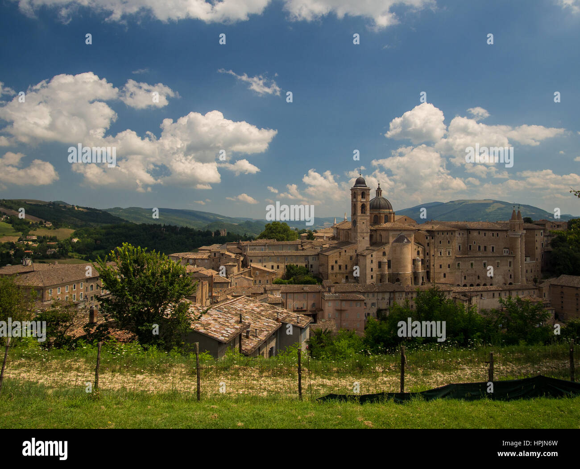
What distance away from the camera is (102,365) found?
10.7 m

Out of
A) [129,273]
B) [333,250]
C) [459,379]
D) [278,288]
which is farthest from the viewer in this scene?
[333,250]

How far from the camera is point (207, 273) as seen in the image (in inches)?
2036

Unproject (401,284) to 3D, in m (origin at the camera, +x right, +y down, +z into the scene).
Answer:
(16.54, 7.46, 51.78)

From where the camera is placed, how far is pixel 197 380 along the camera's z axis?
8523 millimetres

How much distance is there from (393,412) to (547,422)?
3.05m

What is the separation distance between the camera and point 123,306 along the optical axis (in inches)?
543

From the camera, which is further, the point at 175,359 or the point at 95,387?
the point at 175,359

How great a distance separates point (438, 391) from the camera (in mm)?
8391

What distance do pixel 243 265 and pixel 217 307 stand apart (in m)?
48.2

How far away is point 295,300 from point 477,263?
36.4 m

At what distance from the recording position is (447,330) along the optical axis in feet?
67.7

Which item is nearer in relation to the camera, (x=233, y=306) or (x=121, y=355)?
(x=121, y=355)

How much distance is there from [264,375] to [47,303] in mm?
48072

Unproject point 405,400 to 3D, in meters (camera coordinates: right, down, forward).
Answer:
(2.69, 3.86, 8.12)

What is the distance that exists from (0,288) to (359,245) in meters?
50.8

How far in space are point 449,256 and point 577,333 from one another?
3447cm

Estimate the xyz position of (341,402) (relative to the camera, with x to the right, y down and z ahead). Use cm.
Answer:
(119, 389, 809)

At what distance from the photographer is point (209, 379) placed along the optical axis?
32.6 ft

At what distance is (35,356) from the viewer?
1162cm

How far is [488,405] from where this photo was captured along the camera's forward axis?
26.3 feet

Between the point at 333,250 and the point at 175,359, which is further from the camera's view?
the point at 333,250

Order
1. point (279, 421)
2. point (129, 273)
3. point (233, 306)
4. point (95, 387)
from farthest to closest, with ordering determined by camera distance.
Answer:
point (233, 306), point (129, 273), point (95, 387), point (279, 421)
